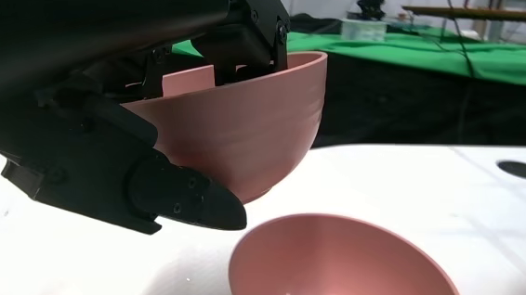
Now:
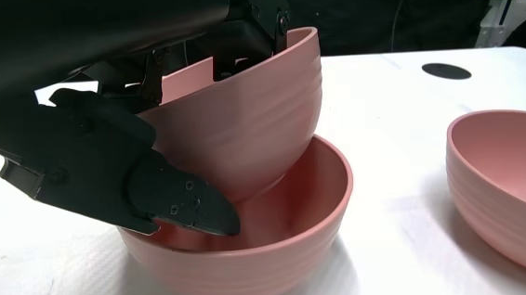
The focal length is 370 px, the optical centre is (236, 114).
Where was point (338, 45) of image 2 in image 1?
[401, 130]
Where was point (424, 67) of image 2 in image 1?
[498, 163]
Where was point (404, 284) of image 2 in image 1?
out of view
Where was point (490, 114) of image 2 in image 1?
out of view
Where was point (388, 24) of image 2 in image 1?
[456, 113]
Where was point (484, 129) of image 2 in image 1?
out of view
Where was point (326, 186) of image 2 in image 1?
[408, 283]
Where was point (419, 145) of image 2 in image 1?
[498, 248]
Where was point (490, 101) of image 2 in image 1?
out of view
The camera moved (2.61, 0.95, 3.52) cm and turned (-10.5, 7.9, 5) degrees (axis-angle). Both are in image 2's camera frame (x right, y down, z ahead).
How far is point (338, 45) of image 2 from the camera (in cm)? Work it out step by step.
Match in image 1: (401, 130)
Lens distortion: small
Corrected for the turn = (401, 130) rotated by (10.5, -7.9, -5) degrees = (342, 51)
Disparity in y = 51 - 45 = 6 px, too small to triangulate
Depth by eye ≈ 88.8 cm
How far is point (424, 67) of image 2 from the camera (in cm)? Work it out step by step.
Match in image 1: (498, 163)
Lens distortion: small
Corrected for the turn = (498, 163) rotated by (10.5, -7.9, -5) degrees = (428, 75)
Disparity in y = 75 - 67 = 8 px, too small to triangulate
Depth by eye ≈ 52.2 cm
